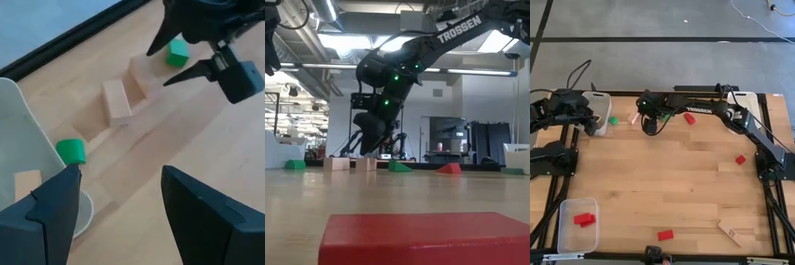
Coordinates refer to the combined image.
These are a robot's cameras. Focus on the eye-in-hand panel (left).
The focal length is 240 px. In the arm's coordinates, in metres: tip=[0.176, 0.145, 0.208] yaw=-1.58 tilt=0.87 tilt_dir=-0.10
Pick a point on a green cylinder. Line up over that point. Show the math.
Green cylinder: at (72, 151)
Going straight down, the gripper lands at: (90, 234)
Gap right in the picture ≈ -0.028 m
Gap up in the picture ≈ 0.099 m
Picture right, in the arm's axes = (cos(yaw), sin(yaw)) = (cos(-1.58), sin(-1.58)) = (-0.009, -1.000)
Picture up, in the arm's axes = (-sin(yaw), cos(yaw)) = (1.000, -0.009)
Move = gap right × picture right + gap up × picture up = -0.028 × (-0.009, -1.000) + 0.099 × (1.000, -0.009) = (0.099, 0.027) m
Target = tip + move = (0.176, 0.145) + (0.099, 0.027) = (0.275, 0.172) m
Distance to move = √(0.099² + 0.027²) = 0.103 m
Already lined up (within 0.02 m)? 0.103 ≥ 0.02, so no
